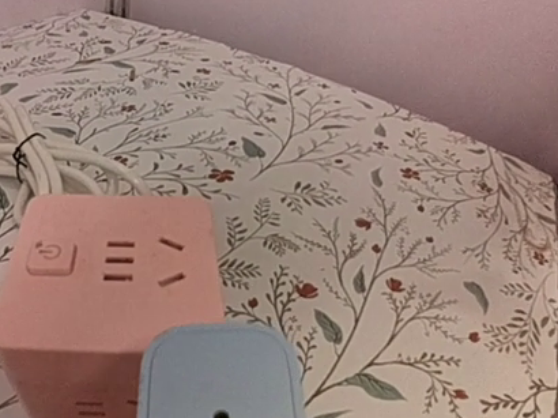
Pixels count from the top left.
Which has the lower depth value, pixel (297, 199) or pixel (272, 46)? Return JSON. Answer: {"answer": "pixel (297, 199)"}
Tell me the distance between the camera and pixel (315, 293). [mm] Return JSON. Answer: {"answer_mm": 251}
Which has the larger distance to the camera, pixel (287, 49) or pixel (121, 388)? Return JSON. Answer: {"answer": "pixel (287, 49)"}
